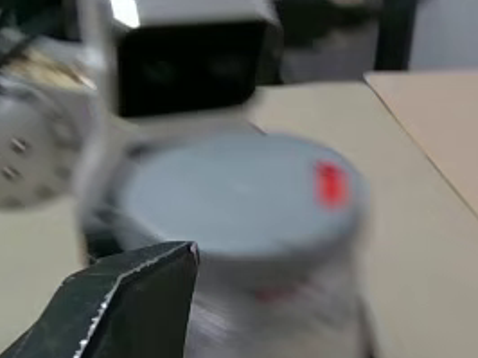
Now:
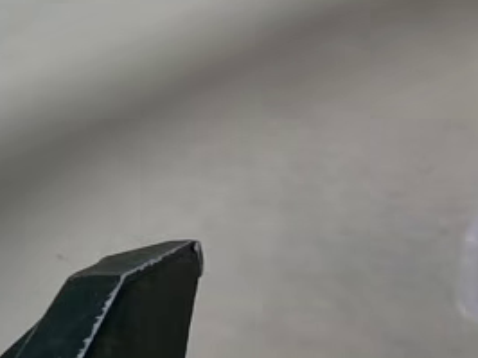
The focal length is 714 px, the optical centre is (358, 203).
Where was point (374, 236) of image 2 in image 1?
out of view
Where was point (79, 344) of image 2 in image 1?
on the gripper
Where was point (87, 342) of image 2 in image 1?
on the gripper
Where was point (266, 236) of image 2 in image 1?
out of view
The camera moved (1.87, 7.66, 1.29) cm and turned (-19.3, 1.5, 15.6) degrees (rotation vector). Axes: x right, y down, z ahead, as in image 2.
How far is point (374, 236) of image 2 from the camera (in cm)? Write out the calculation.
Match in image 1: out of view, so can't triangulate
Depth by eye ≈ 28.3 cm
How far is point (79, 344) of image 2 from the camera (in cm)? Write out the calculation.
Match in image 1: it moves with the camera, so can't triangulate
Depth by eye ≈ 6.6 cm
